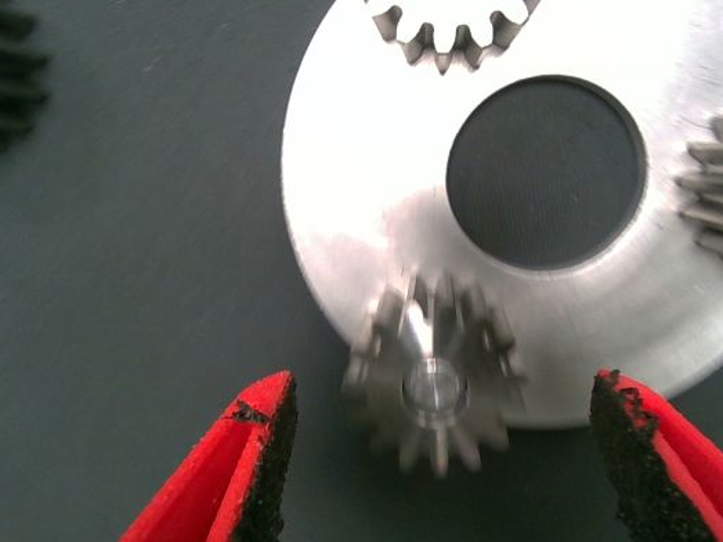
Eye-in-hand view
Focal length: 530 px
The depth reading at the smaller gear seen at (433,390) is 4.5 inches.
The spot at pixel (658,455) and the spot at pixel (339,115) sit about 4.1 inches from each other.
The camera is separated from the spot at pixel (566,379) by 5.6 inches.
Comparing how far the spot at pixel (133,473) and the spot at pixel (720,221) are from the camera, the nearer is the spot at pixel (720,221).
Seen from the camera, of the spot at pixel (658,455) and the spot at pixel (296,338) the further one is the spot at pixel (296,338).
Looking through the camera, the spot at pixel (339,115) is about 5.4 inches away.
